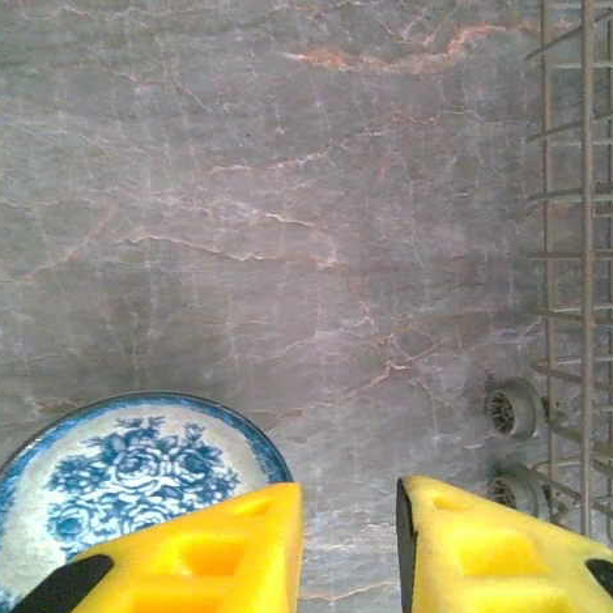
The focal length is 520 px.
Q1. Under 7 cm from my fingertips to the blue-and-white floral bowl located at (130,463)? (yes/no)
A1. no

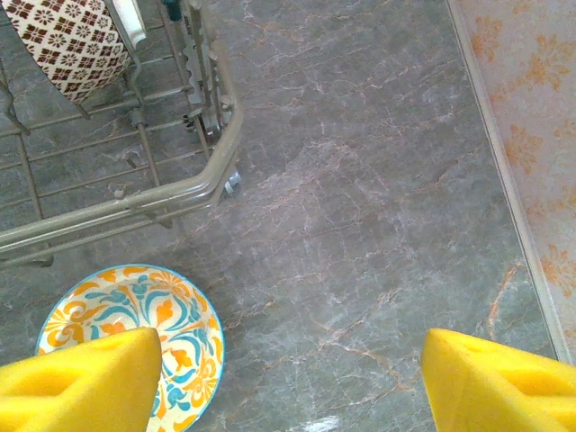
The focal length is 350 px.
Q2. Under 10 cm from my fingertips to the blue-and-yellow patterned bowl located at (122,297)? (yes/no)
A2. no

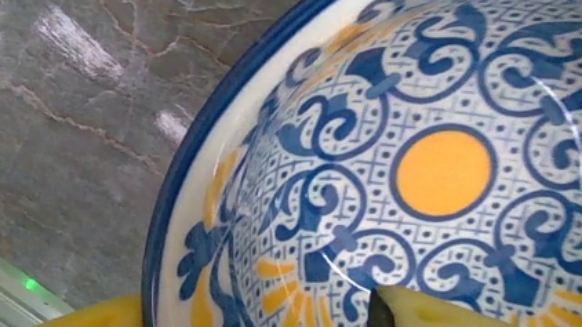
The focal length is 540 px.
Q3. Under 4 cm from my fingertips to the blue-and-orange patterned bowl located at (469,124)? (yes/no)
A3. no

